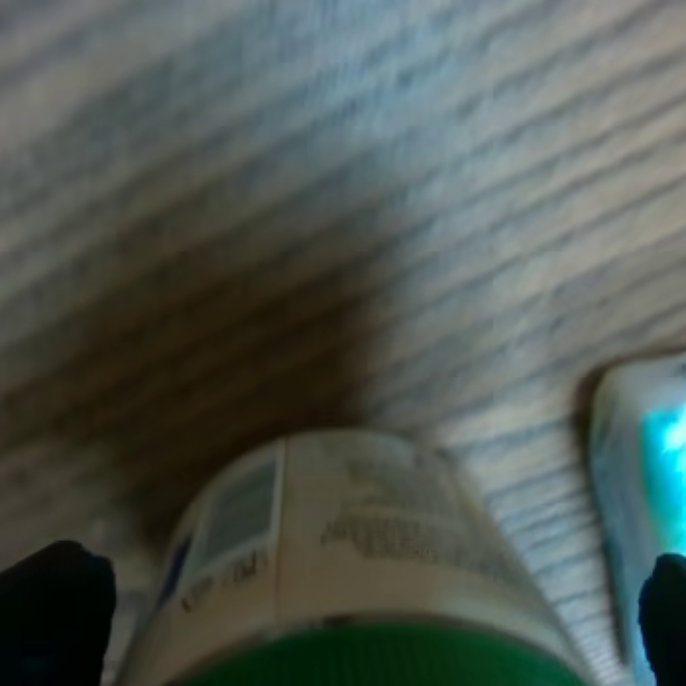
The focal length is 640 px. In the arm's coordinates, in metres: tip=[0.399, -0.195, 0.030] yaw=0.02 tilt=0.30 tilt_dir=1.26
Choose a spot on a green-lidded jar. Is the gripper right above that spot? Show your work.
Green-lidded jar: at (352, 598)
Going straight down, the gripper lands at: (348, 493)
Error right in the picture ≈ -0.004 m
Error up in the picture ≈ 0.014 m (measured parallel to the ground, though from here the point appears below the landing spot)
Picture right, in the arm's axes = (cos(yaw), sin(yaw)) = (cos(0.02), sin(0.02)) = (1.000, 0.020)
Picture up, in the arm's axes = (-sin(yaw), cos(yaw)) = (-0.020, 1.000)
Move = error right * picture right + error up * picture up = -0.004 * (1.000, 0.020) + 0.014 * (-0.020, 1.000) = (-0.004, 0.014) m
Goal = tip + move = (0.399, -0.195) + (-0.004, 0.014) = (0.395, -0.181) m
Length of the move = sqrt((-0.004)^2 + 0.014^2) = 0.015 m
Lined up (within 0.02 m)? 0.015 < 0.02, so yes
